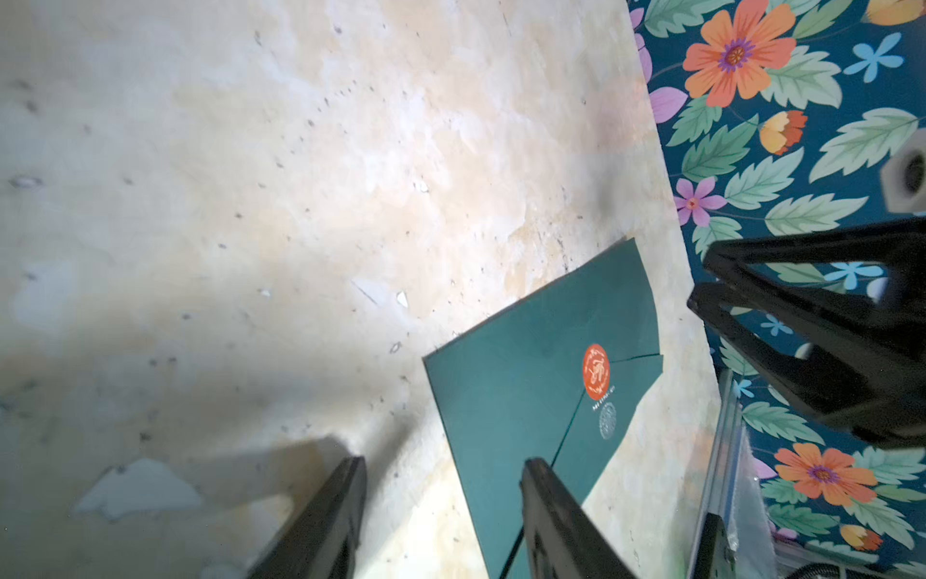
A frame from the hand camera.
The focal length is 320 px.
| the dark green envelope seen at 506,375 left or right of hand | Right |
| remaining end effector advance to the dark green envelope seen at 506,375 | 48 millimeters |
